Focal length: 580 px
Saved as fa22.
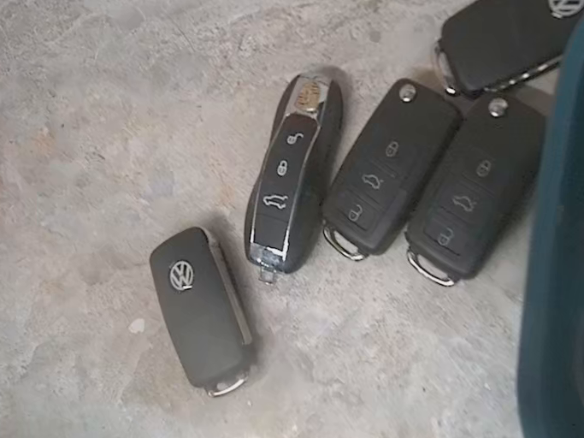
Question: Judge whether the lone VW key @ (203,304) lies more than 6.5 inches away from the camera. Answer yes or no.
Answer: Yes.

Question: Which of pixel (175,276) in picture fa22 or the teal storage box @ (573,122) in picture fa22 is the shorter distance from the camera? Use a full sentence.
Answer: Of the teal storage box @ (573,122) in picture fa22 and pixel (175,276) in picture fa22, the one nearer the lens is the teal storage box @ (573,122) in picture fa22.

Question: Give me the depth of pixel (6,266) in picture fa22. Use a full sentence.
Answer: Relative to the camera, pixel (6,266) in picture fa22 sits at a depth of 13 inches.

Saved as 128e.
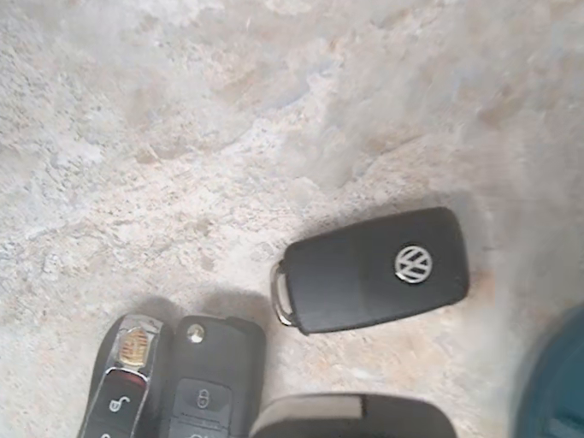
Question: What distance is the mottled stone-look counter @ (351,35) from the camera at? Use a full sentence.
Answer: In this image, the depth of the mottled stone-look counter @ (351,35) is roughly 9 inches.

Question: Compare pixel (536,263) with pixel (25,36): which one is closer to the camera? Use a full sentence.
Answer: Between pixel (536,263) and pixel (25,36), the one that comes first in depth is pixel (536,263).

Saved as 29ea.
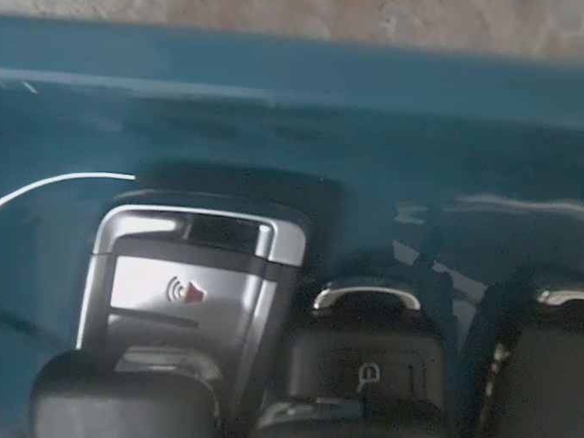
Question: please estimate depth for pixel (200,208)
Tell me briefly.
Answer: The distance from the camera to pixel (200,208) is 5 inches.

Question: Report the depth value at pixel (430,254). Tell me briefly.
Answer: The distance from the camera to pixel (430,254) is 5 inches.

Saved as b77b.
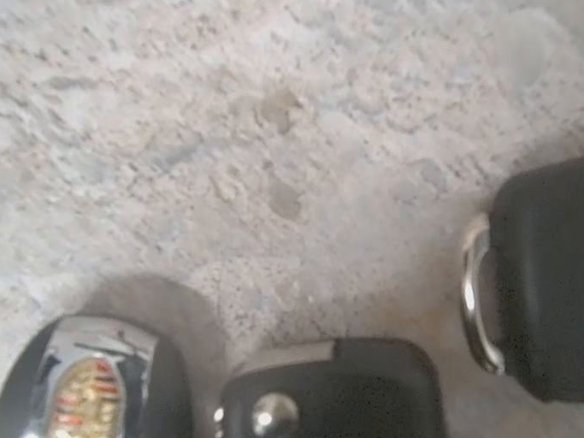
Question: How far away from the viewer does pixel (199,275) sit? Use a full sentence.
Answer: As far as I can tell, pixel (199,275) is 4 inches from the camera.

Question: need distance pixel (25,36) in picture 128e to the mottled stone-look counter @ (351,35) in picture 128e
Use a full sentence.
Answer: The 3D distance between pixel (25,36) in picture 128e and the mottled stone-look counter @ (351,35) in picture 128e comes to 5 inches.

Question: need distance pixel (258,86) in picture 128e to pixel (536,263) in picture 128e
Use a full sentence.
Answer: Between pixel (258,86) in picture 128e and pixel (536,263) in picture 128e, the distance is 5 inches.

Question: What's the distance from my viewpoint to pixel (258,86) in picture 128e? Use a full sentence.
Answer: Pixel (258,86) in picture 128e lies at roughly 9 inches from the camera.

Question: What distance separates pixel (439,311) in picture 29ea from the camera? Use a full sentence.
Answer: Looking through the camera, pixel (439,311) in picture 29ea is about 5 inches away.

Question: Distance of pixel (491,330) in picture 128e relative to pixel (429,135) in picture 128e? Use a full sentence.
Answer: The direct distance between pixel (429,135) in picture 128e and pixel (491,330) in picture 128e works out to 3 inches.

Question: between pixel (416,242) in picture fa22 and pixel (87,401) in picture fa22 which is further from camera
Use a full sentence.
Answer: From the camera's viewpoint, the farther of pixel (416,242) in picture fa22 and pixel (87,401) in picture fa22 is pixel (87,401) in picture fa22.

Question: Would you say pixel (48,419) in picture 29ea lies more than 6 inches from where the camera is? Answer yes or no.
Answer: No.

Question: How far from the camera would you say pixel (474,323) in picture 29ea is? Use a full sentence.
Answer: The range from the camera to pixel (474,323) in picture 29ea is 5 inches.

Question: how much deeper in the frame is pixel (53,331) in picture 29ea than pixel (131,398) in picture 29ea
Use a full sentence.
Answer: Taking pixel (131,398) in picture 29ea as the reference, pixel (53,331) in picture 29ea is farther away by 1 inch.

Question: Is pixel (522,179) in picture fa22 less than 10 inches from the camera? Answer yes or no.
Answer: Yes.

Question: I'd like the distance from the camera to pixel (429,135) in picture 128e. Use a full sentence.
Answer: The z-distance from the camera to pixel (429,135) in picture 128e is 9 inches.

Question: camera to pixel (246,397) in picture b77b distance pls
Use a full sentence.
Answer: Pixel (246,397) in picture b77b has a depth from the camera of 3 inches.

